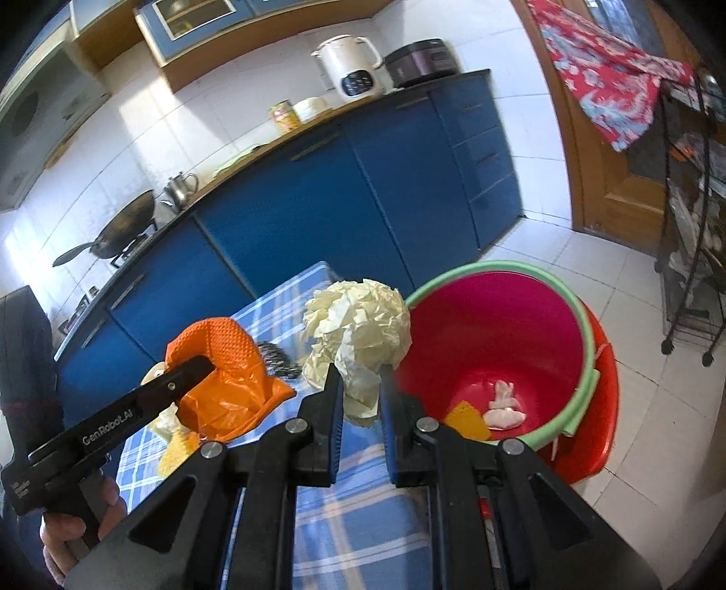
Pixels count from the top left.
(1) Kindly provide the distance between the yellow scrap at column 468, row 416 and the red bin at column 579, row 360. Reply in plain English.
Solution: My estimate is 23.8 cm.
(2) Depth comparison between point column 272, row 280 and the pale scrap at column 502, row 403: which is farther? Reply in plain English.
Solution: Point column 272, row 280 is deeper.
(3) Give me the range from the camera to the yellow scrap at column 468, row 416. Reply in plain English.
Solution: I'd say 41.8 cm.
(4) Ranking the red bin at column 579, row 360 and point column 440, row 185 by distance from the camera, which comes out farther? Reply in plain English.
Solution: Point column 440, row 185 is more distant.
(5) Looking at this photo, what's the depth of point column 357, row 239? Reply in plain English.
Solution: That's 84.8 cm.
